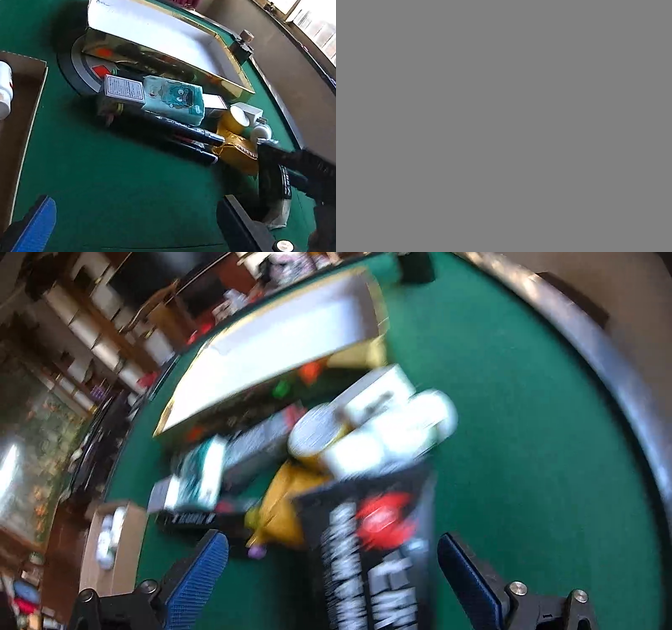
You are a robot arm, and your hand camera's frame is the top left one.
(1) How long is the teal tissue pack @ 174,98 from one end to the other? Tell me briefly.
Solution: Estimated 7.7 cm.
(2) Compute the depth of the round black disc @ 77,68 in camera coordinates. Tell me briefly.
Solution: Its depth is about 29.3 cm.
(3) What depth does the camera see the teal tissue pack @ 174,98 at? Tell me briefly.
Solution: Roughly 27.5 cm from the viewpoint.
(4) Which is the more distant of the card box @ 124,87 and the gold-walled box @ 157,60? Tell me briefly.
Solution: Probably the gold-walled box.
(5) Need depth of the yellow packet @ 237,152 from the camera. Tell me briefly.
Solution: Maybe 29.2 cm.
